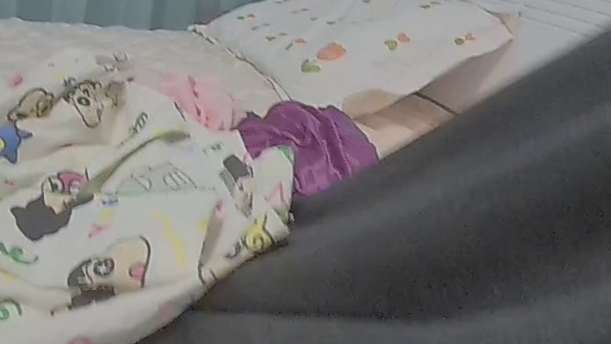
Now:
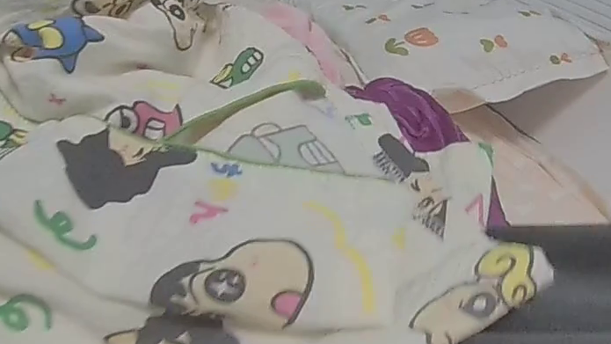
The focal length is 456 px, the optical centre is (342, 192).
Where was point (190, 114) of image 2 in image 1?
[93, 172]
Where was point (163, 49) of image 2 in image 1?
[77, 130]
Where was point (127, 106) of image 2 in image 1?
[54, 175]
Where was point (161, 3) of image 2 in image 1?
[70, 98]
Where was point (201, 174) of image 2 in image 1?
[96, 208]
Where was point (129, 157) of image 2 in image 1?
[57, 207]
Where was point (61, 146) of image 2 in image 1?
[13, 210]
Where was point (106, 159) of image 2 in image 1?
[43, 212]
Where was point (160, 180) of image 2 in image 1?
[73, 217]
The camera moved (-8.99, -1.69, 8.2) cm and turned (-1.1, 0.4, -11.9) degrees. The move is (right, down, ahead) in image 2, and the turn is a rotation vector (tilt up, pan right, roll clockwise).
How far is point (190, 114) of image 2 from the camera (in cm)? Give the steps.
Match in image 1: (93, 172)
Lens distortion: too large to triangulate
Depth by eye ≈ 19.1 cm
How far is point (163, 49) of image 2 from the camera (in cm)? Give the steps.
Match in image 1: (77, 130)
Lens distortion: too large to triangulate
Depth by eye ≈ 21.9 cm
